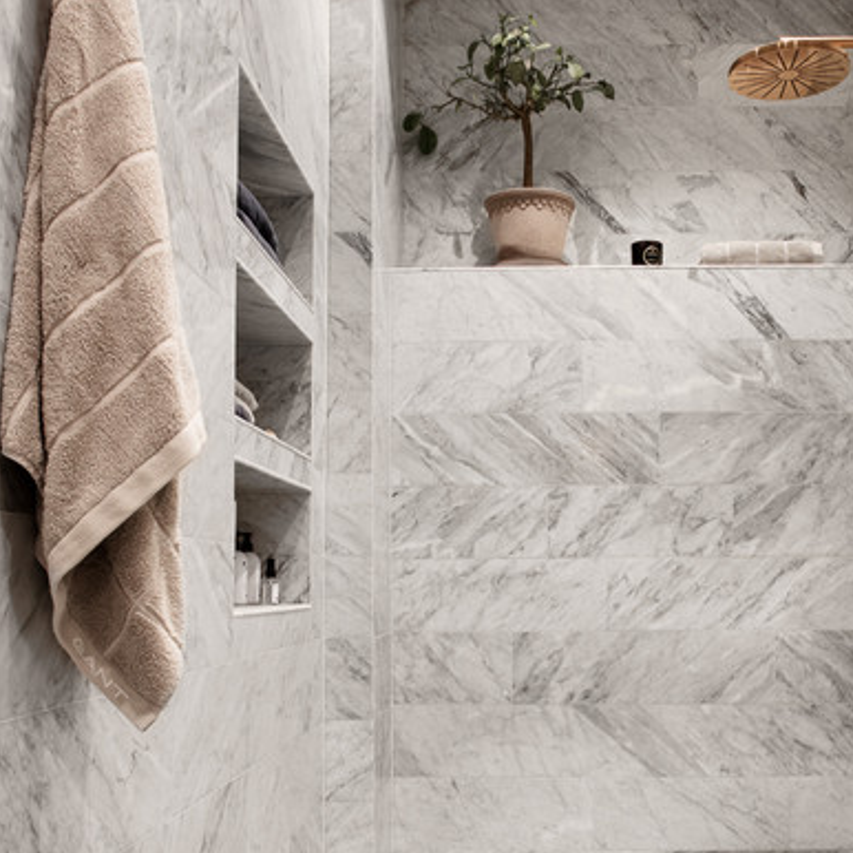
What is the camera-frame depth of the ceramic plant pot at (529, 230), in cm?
316.0
